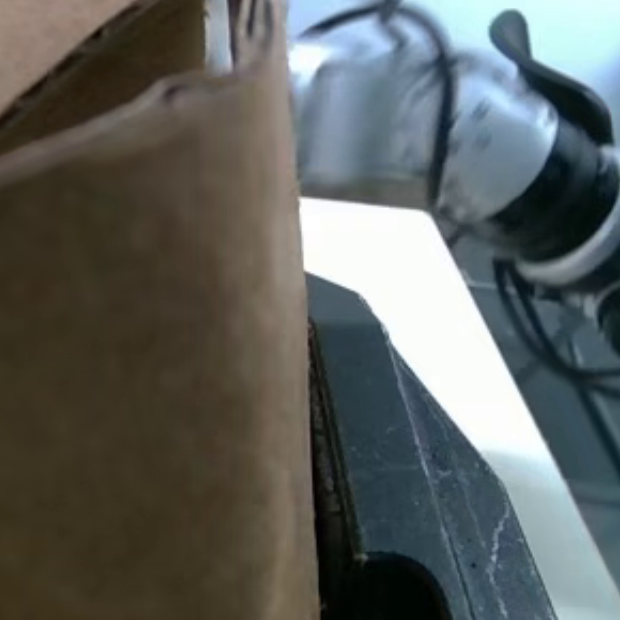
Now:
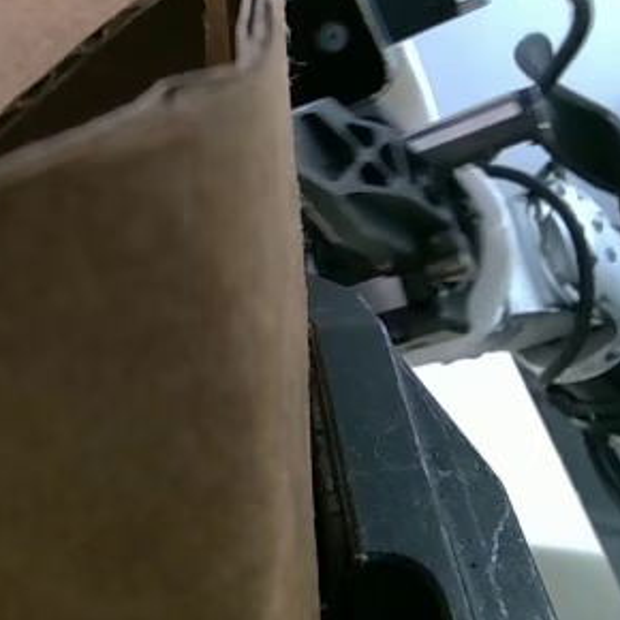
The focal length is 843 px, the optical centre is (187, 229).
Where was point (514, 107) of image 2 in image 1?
moved
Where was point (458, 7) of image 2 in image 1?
moved
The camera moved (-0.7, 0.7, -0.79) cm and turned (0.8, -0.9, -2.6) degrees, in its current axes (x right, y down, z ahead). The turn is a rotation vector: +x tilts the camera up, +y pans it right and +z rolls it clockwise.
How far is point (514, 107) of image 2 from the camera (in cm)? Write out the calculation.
Match in image 1: it moved, so can't triangulate
Depth by eye ≈ 19.9 cm
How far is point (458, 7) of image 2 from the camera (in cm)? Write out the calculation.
Match in image 1: it moved, so can't triangulate
Depth by eye ≈ 22.5 cm
